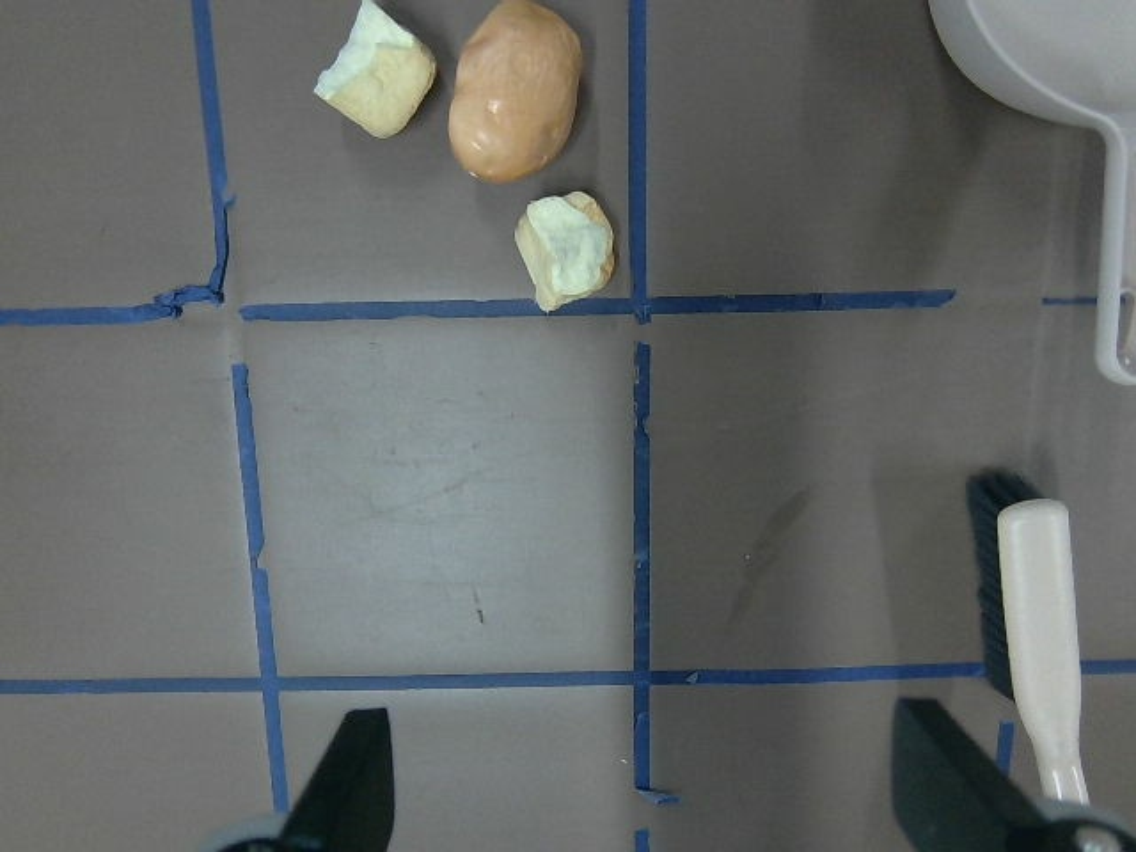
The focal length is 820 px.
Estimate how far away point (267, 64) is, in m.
0.456
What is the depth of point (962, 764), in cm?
12.1
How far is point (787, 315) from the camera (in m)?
0.486
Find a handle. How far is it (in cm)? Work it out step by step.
Pixel: (1035, 554)
Opposite edges: (1011, 655), (1078, 650)
Size in the image = √((1078 − 1011)² + (655 − 650)²) = 67 px
Physical size ≈ 3.7 cm
Distance from the camera = focal length × physical size ÷ size in the image = 820 × 3.7 ÷ 67 = 45.3 cm
